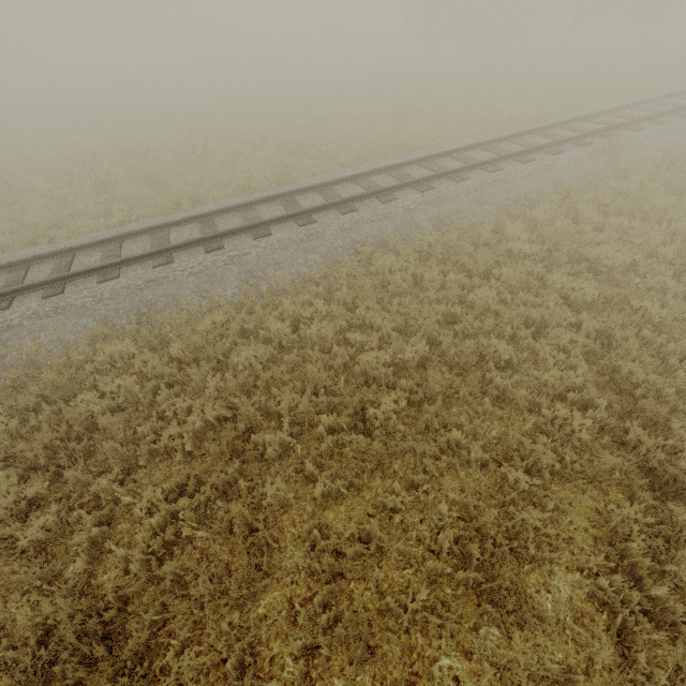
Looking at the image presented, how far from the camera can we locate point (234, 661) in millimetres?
3338

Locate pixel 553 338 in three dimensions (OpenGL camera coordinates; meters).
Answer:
(3.65, 0.08, -5.94)

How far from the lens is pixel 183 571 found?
4.14 meters

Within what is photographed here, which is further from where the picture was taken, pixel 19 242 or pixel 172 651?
pixel 19 242

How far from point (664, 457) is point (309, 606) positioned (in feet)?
14.8

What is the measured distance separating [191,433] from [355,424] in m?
2.50

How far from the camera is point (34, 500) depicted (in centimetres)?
491

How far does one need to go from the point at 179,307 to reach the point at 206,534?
4807 millimetres

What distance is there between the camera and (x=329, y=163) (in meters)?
12.8

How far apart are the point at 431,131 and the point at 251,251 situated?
10735mm

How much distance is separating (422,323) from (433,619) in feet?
14.3

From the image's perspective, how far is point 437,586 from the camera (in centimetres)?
380

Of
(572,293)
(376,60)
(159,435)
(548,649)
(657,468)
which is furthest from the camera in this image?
(376,60)

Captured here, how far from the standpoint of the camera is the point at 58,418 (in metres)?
5.76

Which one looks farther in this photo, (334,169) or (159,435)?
(334,169)

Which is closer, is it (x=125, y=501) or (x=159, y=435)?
(x=125, y=501)

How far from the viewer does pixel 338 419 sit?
5.12 meters

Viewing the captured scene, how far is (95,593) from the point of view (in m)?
3.82

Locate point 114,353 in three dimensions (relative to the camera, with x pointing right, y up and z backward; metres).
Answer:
(-4.29, -0.19, -6.43)

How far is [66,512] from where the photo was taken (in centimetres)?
480

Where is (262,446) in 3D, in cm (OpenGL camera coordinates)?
(-118, -151, -502)

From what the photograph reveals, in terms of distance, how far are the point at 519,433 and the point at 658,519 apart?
63.0 inches

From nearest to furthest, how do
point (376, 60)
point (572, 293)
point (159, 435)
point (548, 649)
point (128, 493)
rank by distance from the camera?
point (548, 649) < point (128, 493) < point (159, 435) < point (572, 293) < point (376, 60)
